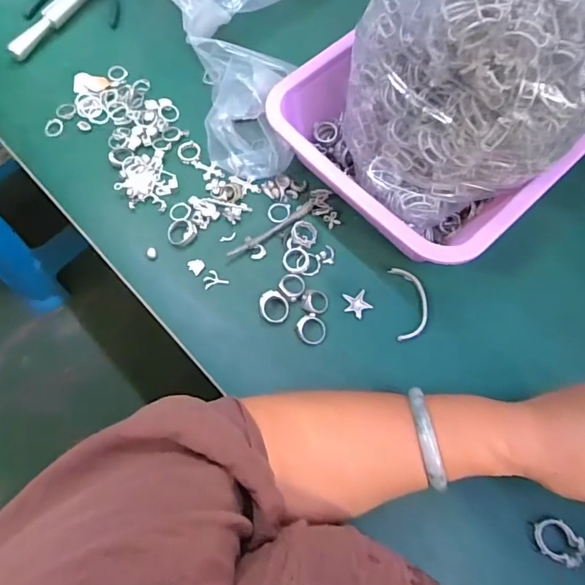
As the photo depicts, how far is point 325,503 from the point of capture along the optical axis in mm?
319

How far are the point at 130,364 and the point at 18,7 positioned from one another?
0.740 m

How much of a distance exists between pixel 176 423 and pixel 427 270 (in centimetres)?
26.6

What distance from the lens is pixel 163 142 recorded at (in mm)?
468

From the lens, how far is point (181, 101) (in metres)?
0.494

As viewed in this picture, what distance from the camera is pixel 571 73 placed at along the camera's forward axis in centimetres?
27.6

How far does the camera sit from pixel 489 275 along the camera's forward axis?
0.436 m

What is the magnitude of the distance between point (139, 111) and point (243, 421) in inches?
13.64

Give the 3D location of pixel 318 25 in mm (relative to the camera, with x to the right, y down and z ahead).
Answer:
(31, -317, 535)

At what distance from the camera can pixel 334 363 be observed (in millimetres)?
408

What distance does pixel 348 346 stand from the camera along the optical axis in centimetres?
41.0

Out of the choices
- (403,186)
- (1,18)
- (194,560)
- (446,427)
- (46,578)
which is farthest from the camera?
(1,18)

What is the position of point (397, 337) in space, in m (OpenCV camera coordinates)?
(0.088, 0.036, 0.413)

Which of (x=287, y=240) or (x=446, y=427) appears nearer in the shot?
(x=446, y=427)

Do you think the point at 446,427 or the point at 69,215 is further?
the point at 69,215

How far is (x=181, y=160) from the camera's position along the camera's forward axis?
1.523 feet

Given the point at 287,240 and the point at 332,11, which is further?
the point at 332,11

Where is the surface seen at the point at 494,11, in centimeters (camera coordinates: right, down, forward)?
(10.9, -15.2, 25.0)

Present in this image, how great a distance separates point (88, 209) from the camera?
1.449 feet

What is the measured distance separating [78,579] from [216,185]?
1.165 ft

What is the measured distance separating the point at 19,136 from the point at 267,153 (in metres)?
0.268

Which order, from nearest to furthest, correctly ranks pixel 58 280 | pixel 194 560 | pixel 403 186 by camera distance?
pixel 194 560
pixel 403 186
pixel 58 280

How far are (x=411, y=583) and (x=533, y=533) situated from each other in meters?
0.152
